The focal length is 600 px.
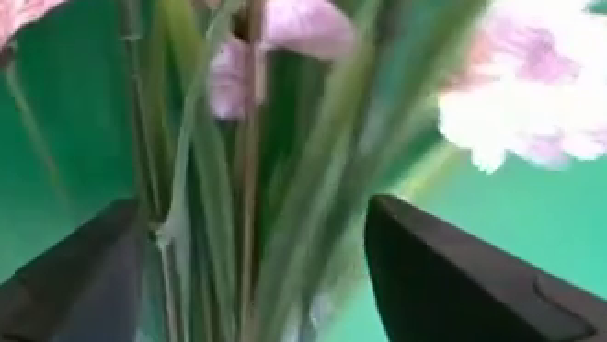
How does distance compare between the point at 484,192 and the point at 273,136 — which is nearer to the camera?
the point at 273,136

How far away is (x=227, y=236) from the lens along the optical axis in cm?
11.0

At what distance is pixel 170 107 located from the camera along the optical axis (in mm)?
108

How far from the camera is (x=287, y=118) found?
10.8 centimetres

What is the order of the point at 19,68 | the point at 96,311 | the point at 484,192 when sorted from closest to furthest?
1. the point at 96,311
2. the point at 19,68
3. the point at 484,192

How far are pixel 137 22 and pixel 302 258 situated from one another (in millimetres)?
53

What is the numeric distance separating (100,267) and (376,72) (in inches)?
2.40

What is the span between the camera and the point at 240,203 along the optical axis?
109 millimetres

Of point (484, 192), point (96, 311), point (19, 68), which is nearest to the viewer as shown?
point (96, 311)

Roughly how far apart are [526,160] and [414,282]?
0.07 meters

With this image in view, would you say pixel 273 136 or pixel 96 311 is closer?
pixel 96 311

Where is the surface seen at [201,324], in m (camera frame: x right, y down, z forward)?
(-0.020, 0.030, 0.115)

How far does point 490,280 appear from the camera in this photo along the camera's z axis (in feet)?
0.26

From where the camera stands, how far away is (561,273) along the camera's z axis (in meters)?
0.16

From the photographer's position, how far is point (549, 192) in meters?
0.15

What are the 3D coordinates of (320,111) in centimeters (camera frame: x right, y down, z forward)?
(0.3, -1.1, 10.7)

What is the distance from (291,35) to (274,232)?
36mm

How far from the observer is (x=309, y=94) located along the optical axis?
107 millimetres

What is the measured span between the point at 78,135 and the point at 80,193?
1.2cm

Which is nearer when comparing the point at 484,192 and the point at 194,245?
the point at 194,245

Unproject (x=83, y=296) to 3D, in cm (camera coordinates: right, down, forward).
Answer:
(-2.6, 1.5, 6.9)

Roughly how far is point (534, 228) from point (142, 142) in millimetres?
98

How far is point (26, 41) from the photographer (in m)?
0.10
